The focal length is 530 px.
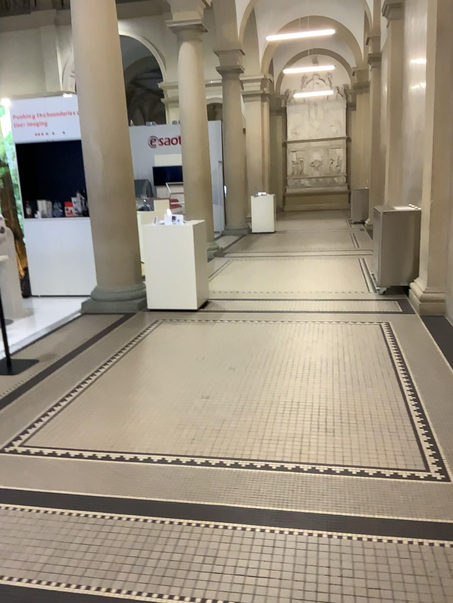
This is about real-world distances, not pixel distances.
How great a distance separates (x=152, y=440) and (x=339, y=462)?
1.08 metres

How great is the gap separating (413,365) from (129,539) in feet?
8.65

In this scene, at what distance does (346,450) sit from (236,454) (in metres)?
0.59

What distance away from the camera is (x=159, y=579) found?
2023 mm

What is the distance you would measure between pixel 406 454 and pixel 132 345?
9.10 feet

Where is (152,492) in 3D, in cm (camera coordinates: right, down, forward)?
(-36, 93, 260)

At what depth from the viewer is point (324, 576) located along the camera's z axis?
2005 millimetres

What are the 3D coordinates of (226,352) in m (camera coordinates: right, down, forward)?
(0.00, 0.44, 4.56)

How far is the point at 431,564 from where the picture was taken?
205 cm

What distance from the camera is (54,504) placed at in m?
2.53

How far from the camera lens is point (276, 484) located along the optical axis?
8.57 feet

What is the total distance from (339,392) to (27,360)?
2630mm

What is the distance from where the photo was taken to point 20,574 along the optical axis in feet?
6.83

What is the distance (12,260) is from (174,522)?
293cm

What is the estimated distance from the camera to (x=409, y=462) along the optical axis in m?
2.74

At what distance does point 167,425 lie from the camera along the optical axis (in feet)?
10.8

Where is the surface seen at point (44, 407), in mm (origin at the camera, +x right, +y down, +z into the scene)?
(-1233, 723, 3629)

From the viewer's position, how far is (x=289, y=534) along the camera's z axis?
2242mm
